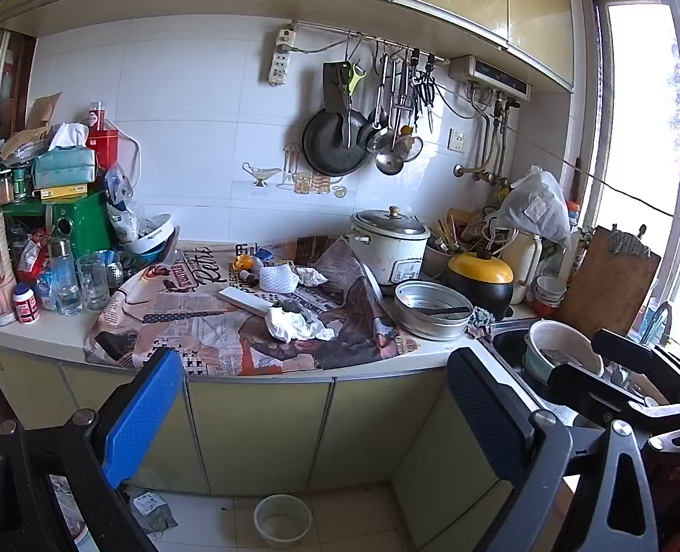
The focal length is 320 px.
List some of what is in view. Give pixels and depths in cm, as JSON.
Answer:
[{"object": "printed newspaper sheet", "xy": [190, 319], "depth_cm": 64.2}, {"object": "bench", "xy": [55, 333], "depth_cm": 46.2}, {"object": "white rice cooker", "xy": [389, 248], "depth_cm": 83.7}]

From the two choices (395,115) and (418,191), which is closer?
(395,115)

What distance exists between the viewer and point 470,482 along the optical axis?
612 millimetres

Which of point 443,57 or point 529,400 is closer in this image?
point 529,400

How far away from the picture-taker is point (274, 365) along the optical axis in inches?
22.81

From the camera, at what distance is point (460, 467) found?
66.2cm

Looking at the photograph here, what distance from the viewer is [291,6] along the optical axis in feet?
2.05

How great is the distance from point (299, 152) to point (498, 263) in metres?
0.70

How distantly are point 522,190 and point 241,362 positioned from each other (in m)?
0.93

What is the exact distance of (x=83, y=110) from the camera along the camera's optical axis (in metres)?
0.65

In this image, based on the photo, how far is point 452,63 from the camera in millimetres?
881

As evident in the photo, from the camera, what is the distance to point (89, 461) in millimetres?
48

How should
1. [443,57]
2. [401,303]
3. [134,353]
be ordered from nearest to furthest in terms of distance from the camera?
[134,353], [401,303], [443,57]

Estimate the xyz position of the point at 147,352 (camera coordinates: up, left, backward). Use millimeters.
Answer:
(-152, 363, -515)

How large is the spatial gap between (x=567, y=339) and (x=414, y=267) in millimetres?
530

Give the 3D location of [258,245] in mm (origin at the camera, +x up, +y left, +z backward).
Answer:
(102, 269, -1028)

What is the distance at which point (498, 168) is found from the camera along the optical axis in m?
1.11

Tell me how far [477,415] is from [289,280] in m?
0.75
